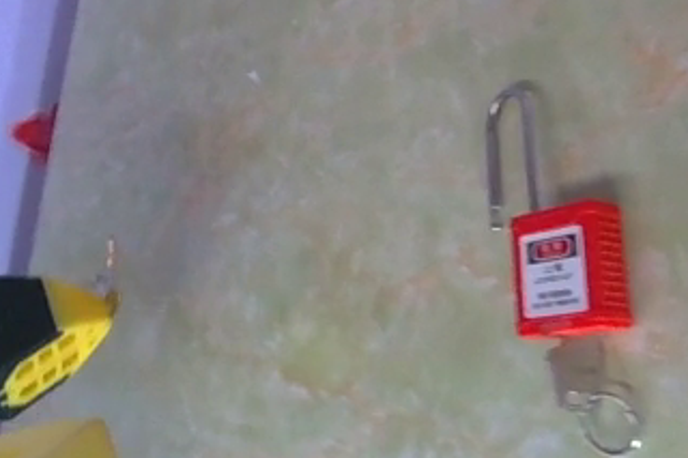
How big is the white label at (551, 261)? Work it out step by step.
True size: about 3.0 cm
Edges: (548, 230), (557, 314)
Size in pixels = sqrt((557 - 548)^2 + (314 - 230)^2) = 84 px
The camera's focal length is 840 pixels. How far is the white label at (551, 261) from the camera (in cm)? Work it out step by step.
Distance = focal length * true size / size in pixels = 840 * 3.0 / 84 = 30.0 cm
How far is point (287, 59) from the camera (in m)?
0.485
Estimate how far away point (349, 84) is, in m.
0.439
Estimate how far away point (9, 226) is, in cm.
78.1
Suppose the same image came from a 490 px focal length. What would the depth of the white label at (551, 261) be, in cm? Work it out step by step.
Distance = focal length * true size / size in pixels = 490 * 3.0 / 84 = 17.5 cm
